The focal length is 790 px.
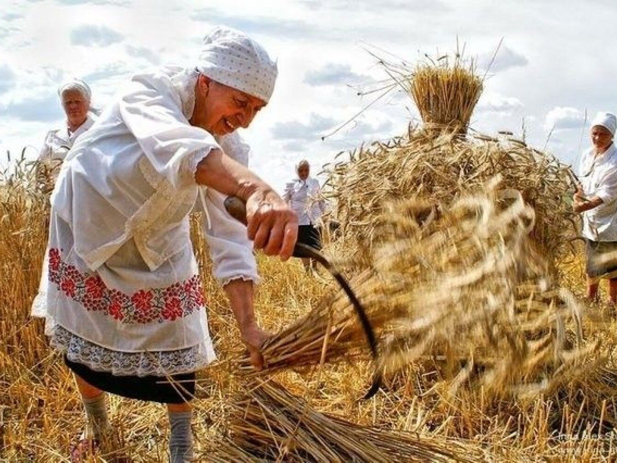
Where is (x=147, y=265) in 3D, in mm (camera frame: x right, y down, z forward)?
(-469, 99, 2296)

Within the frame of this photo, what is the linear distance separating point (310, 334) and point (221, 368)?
559 mm

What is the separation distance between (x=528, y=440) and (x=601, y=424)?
0.28 m

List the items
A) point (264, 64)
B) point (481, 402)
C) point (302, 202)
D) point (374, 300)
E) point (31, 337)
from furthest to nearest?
point (302, 202), point (31, 337), point (481, 402), point (264, 64), point (374, 300)

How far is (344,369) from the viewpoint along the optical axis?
3549mm

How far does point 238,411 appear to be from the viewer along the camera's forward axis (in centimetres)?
200

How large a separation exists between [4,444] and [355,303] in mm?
1992

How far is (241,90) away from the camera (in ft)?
6.63

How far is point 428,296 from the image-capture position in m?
1.64

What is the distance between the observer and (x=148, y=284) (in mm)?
2274

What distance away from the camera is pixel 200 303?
96.3 inches

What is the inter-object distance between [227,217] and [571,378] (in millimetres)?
1306

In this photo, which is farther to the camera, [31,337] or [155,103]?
[31,337]

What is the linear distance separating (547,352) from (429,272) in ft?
1.02

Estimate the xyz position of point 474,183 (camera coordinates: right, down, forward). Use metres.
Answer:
(0.69, -0.20, 3.25)

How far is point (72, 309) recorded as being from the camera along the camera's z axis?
2341 mm

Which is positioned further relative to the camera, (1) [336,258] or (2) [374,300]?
(1) [336,258]

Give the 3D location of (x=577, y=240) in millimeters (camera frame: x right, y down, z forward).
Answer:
(1342, 45, 3903)

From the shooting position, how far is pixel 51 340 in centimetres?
245

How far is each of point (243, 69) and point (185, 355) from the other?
2.92ft

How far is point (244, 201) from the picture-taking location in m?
1.47

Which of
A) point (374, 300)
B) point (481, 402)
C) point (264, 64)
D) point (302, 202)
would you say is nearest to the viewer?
point (374, 300)
